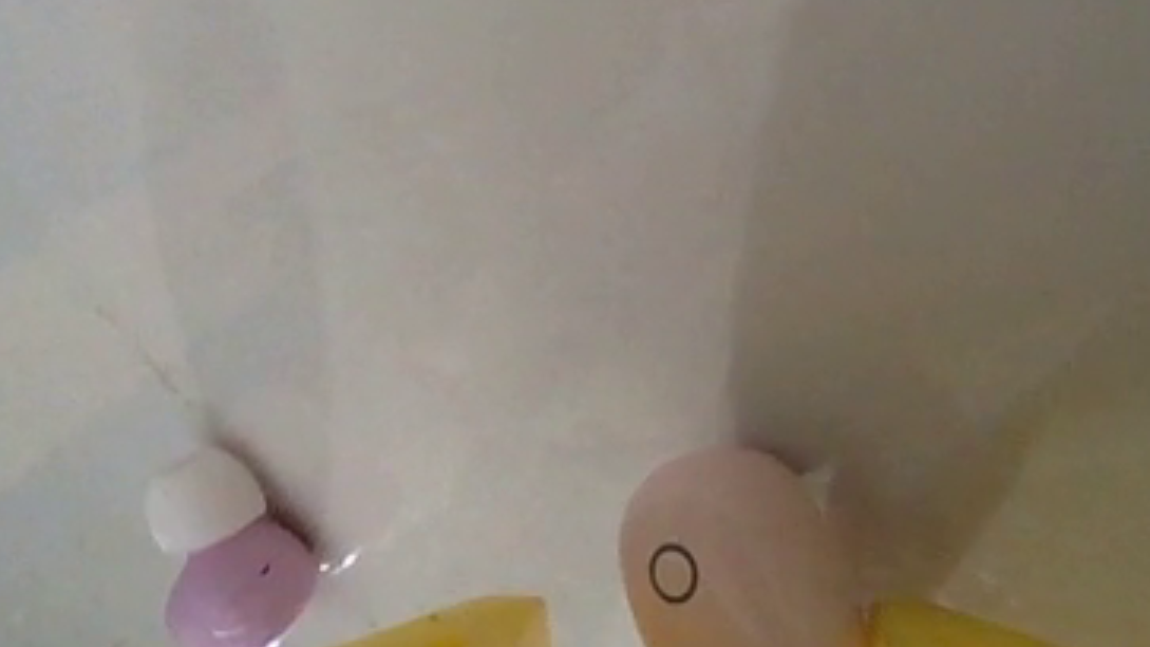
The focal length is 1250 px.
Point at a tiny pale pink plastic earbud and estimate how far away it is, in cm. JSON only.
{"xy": [736, 572], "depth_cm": 8.4}
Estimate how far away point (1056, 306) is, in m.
0.072
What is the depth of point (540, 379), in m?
0.102
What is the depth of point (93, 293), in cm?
13.5
